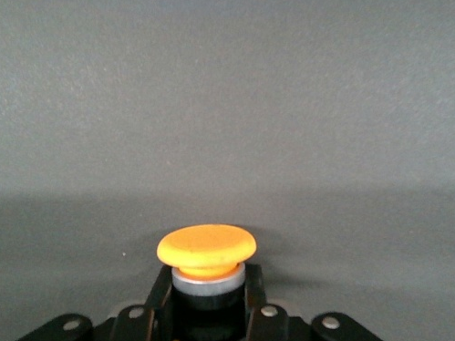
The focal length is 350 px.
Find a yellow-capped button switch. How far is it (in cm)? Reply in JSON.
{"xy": [207, 252], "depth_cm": 13.7}
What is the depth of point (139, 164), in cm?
16.3
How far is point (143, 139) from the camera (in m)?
0.162
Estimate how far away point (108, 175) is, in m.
0.164
